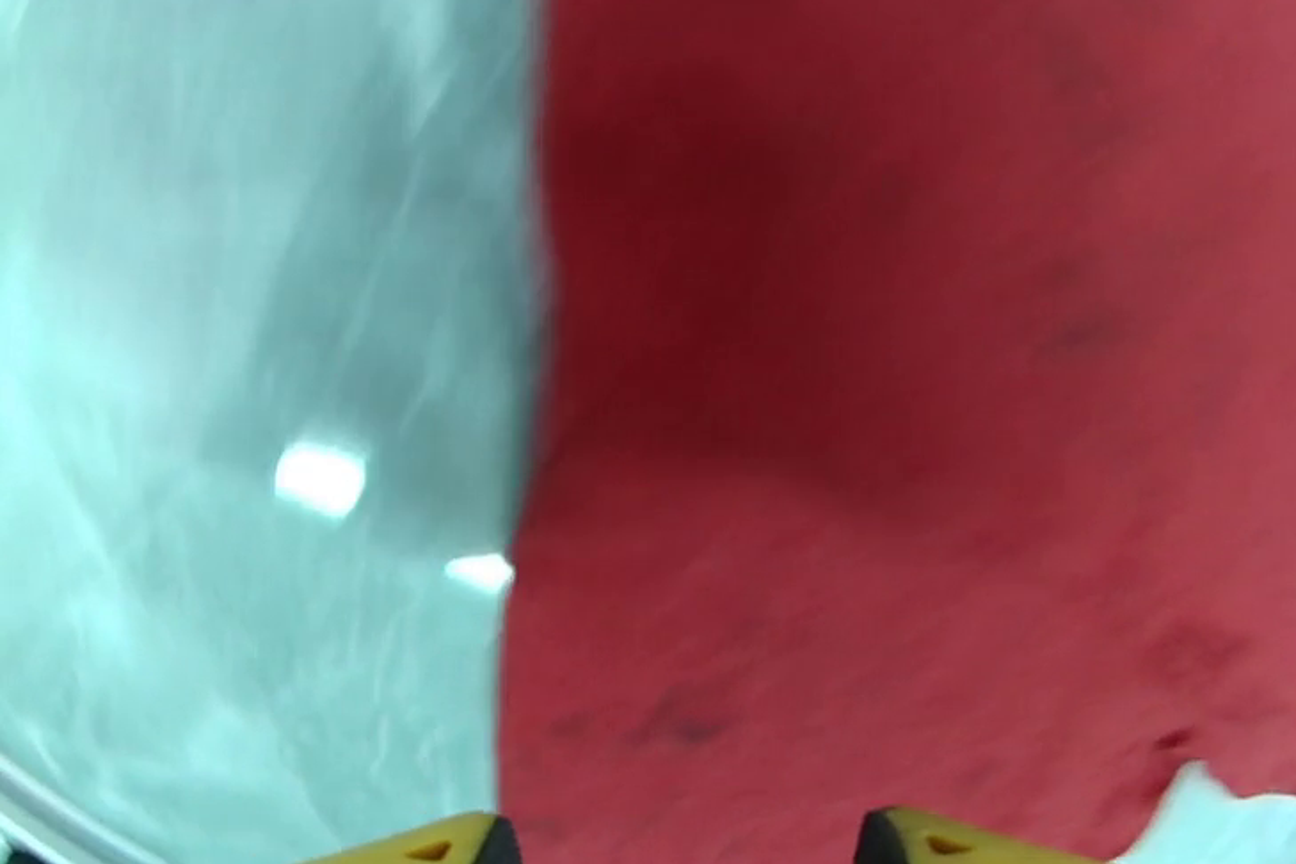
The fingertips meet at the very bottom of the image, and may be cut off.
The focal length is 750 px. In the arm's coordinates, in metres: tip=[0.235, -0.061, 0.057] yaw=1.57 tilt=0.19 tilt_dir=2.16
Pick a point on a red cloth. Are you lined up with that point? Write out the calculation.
Red cloth: pixel (980, 482)
Spot straight below the gripper: (660, 641)
Offset right in the picture ≈ 0.061 m
Offset up in the picture ≈ 0.029 m
Picture right, in the arm's axes = (cos(yaw), sin(yaw)) = (cos(1.57), sin(1.57)) = (0.001, 1.000)
Picture up, in the arm's axes = (-sin(yaw), cos(yaw)) = (-1.000, 0.001)
Move = offset right × picture right + offset up × picture up = 0.061 × (0.001, 1.000) + 0.029 × (-1.000, 0.001) = (-0.029, 0.061) m
Target = tip + move = (0.235, -0.061) + (-0.029, 0.061) = (0.206, 0.000) m
Distance to move = √((-0.029)² + 0.061²) = 0.068 m
Lined up (within 0.02 m)? 0.068 ≥ 0.02, so no
